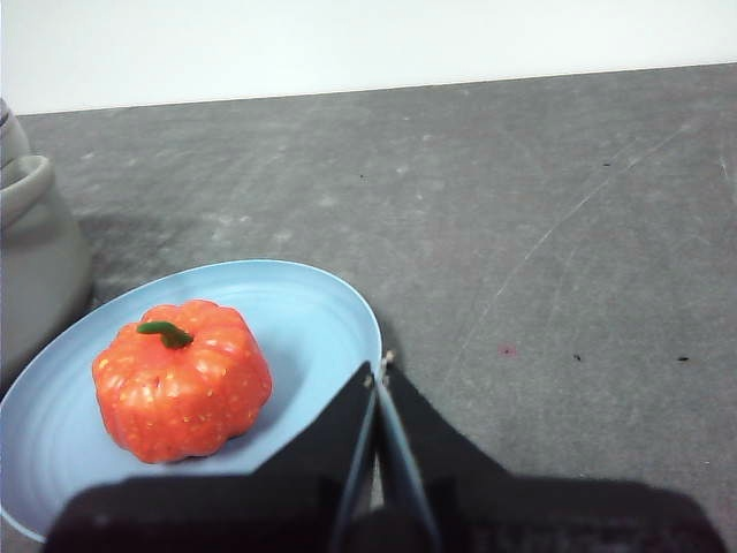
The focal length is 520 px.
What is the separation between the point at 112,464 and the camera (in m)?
0.259

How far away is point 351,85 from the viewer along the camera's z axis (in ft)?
2.450

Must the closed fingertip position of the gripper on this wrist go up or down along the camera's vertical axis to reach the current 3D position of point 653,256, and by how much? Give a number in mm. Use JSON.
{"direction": "up", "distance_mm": 38}

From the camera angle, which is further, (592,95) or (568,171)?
(592,95)

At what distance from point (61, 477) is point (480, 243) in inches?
11.46

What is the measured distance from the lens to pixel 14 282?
281 millimetres

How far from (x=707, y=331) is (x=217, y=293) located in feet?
0.980

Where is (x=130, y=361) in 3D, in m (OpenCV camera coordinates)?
(-0.112, 0.039, 0.237)

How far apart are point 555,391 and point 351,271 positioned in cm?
16.7

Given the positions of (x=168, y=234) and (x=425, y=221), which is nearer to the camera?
(x=425, y=221)

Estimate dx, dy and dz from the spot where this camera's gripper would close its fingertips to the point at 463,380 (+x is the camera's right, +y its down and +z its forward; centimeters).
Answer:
(4.6, 3.1, 14.6)

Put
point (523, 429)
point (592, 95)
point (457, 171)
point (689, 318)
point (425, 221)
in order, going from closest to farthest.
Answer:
point (523, 429)
point (689, 318)
point (425, 221)
point (457, 171)
point (592, 95)

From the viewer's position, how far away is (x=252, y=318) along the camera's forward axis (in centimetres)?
33.9

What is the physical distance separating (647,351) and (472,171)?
9.98 inches

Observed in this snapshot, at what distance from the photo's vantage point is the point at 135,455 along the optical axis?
23.6cm

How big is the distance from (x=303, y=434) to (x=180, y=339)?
169 millimetres

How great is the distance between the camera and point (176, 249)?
0.430 metres

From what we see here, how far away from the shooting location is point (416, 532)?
3.01 inches

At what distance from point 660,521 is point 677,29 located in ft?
2.468

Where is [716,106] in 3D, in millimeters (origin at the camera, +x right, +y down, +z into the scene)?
(350, -174, 537)

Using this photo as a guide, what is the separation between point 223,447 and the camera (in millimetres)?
259

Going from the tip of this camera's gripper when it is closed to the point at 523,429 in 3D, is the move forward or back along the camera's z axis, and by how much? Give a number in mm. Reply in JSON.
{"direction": "forward", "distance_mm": 117}

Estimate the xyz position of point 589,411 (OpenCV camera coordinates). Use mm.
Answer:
(103, 67, 254)

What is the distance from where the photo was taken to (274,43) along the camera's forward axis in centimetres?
72.7

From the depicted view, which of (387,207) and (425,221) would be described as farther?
(387,207)

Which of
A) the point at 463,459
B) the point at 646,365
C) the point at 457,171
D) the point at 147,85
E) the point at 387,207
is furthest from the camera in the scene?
the point at 147,85

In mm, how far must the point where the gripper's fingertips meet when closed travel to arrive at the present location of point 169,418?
132
